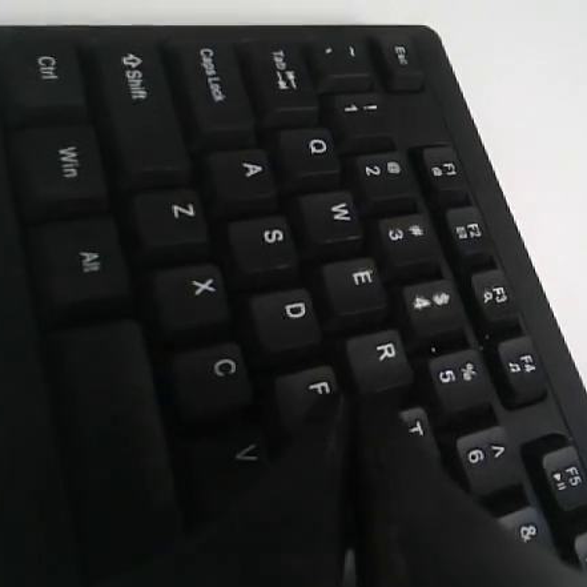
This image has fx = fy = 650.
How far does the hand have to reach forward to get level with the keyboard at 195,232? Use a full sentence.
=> Moving straight along its axis, the tool tip reaches the level of the keyboard at 195,232 after 4.3 centimetres.
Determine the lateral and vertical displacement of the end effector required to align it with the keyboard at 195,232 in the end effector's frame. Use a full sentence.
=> The alignment correction needed for the keyboard at 195,232 in the gripper's frame is 3.5 centimetres to the left and 3.5 centimetres up.
